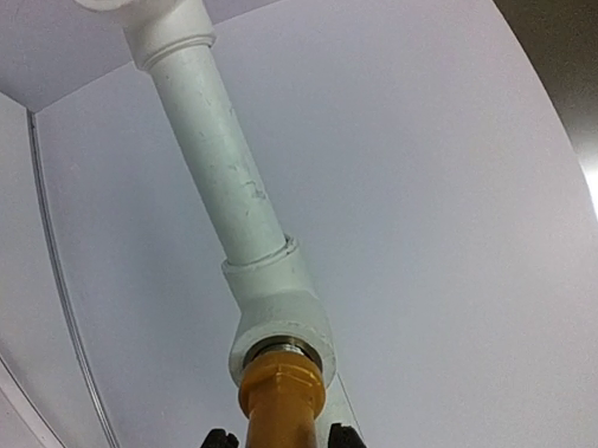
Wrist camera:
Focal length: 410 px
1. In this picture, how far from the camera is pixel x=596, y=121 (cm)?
65.4 cm from the camera.
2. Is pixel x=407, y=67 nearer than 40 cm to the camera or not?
No.
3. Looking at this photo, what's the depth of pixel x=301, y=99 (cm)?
About 65.1 cm.
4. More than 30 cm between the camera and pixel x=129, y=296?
Yes.
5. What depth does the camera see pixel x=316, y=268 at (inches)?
Roughly 23.9 in from the viewpoint.
